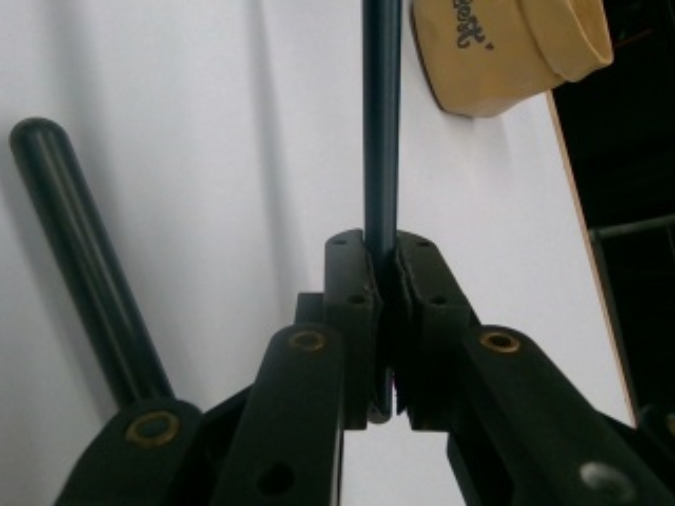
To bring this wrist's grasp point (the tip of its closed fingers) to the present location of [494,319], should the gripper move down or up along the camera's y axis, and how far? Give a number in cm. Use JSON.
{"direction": "down", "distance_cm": 3.0}

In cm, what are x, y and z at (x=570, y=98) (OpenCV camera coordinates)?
(86.9, -57.8, 169.9)

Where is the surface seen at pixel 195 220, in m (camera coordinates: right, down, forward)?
(-0.042, -0.010, 0.134)

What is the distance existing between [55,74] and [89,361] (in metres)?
0.072

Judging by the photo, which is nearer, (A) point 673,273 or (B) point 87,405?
(B) point 87,405

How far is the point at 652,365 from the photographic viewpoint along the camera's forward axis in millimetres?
1468

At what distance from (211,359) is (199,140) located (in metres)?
0.066

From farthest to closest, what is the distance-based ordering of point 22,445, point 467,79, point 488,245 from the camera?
point 488,245 → point 467,79 → point 22,445

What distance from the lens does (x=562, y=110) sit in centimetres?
169.1

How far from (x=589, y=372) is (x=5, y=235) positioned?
0.360m

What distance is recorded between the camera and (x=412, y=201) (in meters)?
0.216

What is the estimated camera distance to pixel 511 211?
294mm

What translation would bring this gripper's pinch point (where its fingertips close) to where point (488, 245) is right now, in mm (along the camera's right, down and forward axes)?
(78, -11, 150)

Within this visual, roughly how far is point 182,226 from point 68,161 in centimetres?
3.5

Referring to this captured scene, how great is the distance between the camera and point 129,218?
0.120 metres

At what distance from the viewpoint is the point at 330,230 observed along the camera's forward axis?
0.566ft

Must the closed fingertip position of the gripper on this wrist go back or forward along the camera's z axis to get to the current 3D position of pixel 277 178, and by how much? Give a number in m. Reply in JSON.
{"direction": "forward", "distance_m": 0.047}

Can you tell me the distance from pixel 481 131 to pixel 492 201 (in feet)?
0.151

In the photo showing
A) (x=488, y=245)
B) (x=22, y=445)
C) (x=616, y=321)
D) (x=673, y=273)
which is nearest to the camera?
(x=22, y=445)

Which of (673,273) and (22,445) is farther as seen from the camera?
(673,273)

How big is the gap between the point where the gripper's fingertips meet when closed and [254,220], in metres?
0.054

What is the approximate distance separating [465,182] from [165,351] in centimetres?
19.2

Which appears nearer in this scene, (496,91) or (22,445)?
(22,445)

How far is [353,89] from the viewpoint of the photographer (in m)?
0.202

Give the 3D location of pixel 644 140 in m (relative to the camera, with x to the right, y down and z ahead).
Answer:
(0.984, -0.362, 1.460)

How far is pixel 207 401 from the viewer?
125mm

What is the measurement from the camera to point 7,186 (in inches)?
4.02
